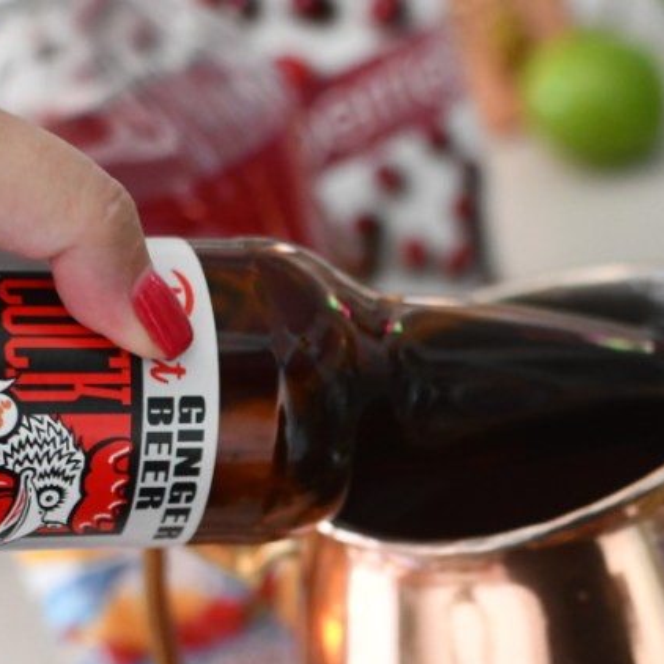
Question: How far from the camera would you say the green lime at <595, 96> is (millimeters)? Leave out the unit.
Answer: 1055

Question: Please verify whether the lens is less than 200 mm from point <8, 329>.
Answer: no

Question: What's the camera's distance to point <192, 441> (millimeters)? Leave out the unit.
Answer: 539

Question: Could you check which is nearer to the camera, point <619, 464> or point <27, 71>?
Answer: point <619, 464>

